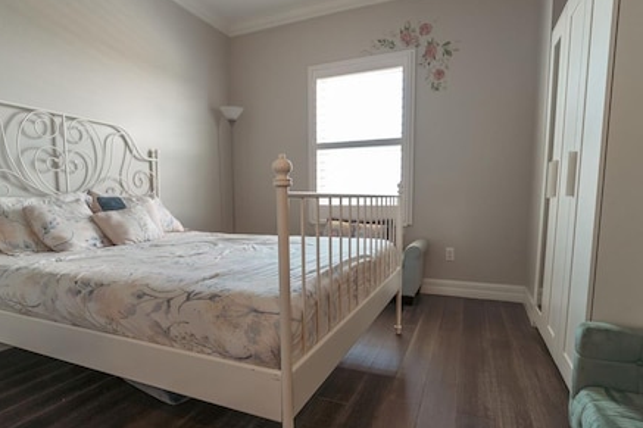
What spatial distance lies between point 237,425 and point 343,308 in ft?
2.17

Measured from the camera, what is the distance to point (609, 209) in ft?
4.59

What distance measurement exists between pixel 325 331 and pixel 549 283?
5.15 ft

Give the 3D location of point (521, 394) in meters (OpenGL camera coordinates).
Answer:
(0.92, -0.85, -1.69)

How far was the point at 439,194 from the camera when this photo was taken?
3378mm

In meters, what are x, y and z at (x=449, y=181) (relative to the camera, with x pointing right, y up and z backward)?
(1.13, 0.28, -3.34)

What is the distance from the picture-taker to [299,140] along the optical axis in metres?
3.84

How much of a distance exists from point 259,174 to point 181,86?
1.15m

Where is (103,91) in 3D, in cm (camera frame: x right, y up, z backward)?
(-167, 92, -273)

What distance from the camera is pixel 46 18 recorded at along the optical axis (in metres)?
2.34

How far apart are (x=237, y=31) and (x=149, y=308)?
368 centimetres

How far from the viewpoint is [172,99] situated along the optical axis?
3.38 m

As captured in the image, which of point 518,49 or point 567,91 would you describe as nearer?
point 567,91

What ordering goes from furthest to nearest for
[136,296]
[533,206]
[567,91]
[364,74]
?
[364,74], [533,206], [567,91], [136,296]

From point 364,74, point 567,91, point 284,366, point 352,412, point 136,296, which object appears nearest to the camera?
point 284,366

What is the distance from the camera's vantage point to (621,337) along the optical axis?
1286mm

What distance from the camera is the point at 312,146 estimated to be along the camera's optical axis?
377 centimetres

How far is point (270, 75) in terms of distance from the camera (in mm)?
3925

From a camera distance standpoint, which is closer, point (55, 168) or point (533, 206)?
point (55, 168)

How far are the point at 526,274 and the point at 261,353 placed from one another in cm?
281

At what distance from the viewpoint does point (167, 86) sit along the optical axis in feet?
10.9

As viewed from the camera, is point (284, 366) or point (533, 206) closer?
point (284, 366)

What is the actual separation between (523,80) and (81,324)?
3.45m
